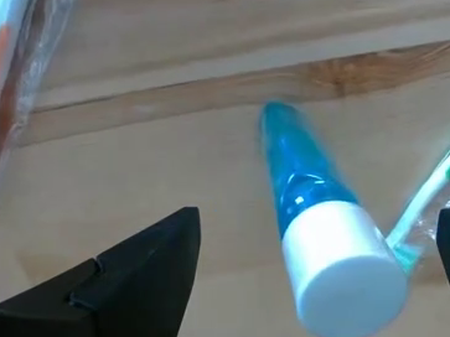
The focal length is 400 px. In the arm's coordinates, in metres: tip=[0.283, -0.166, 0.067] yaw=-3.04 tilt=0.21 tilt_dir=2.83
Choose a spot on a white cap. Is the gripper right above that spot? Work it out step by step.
White cap: pixel (316, 257)
Where the gripper would land: (316, 228)
Offset right in the picture ~ -0.009 m
Offset up in the picture ~ 0.013 m (as if seen from straight overhead; perspective puts the point's pixel below the landing spot)
Picture right, in the arm's axes = (cos(yaw), sin(yaw)) = (cos(-3.04), sin(-3.04)) = (-0.995, -0.101)
Picture up, in the arm's axes = (-sin(yaw), cos(yaw)) = (0.101, -0.995)
Move = offset right * picture right + offset up * picture up = -0.009 * (-0.995, -0.101) + 0.013 * (0.101, -0.995) = (0.010, -0.012) m
Target = tip + move = (0.283, -0.166) + (0.010, -0.012) = (0.293, -0.178) m
Distance to move = sqrt(0.010**2 + (-0.012)**2) = 0.016 m
Lined up (within 0.02 m)? 0.016 < 0.02, so yes
